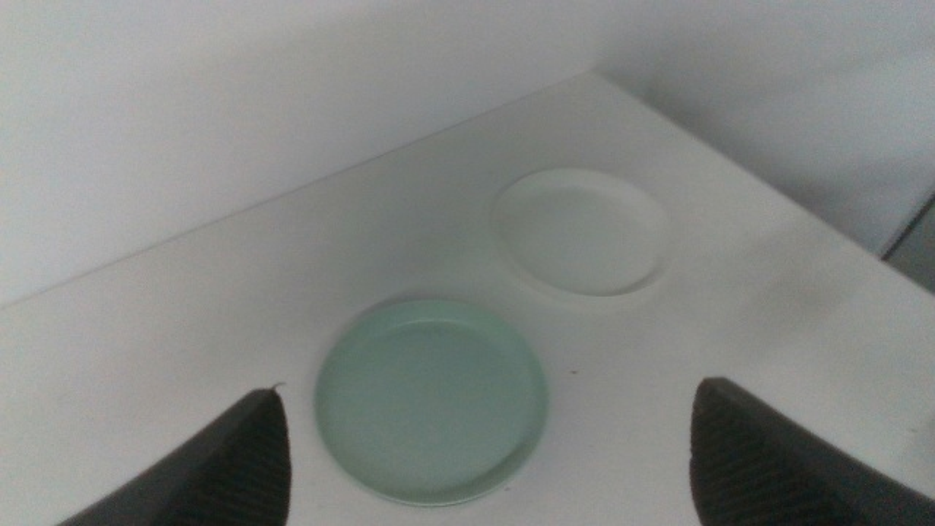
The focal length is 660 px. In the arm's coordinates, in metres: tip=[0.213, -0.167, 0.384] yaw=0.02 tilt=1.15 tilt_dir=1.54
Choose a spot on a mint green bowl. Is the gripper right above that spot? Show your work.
Mint green bowl: pixel (433, 398)
Spot straight below the gripper: below the image
Offset right in the image ≈ 0.001 m
Offset up in the image ≈ 0.239 m
Image right, in the arm's axes = (cos(yaw), sin(yaw)) = (cos(0.02), sin(0.02)) = (1.000, 0.020)
Image up, in the arm's axes = (-sin(yaw), cos(yaw)) = (-0.020, 1.000)
Move = offset right × image right + offset up × image up = 0.001 × (1.000, 0.020) + 0.239 × (-0.020, 1.000) = (-0.004, 0.239) m
Target = tip + move = (0.213, -0.167) + (-0.004, 0.239) = (0.209, 0.072) m
Distance to move = √((-0.004)² + 0.239²) = 0.239 m
Lined up (within 0.02 m)? 0.239 ≥ 0.02, so no
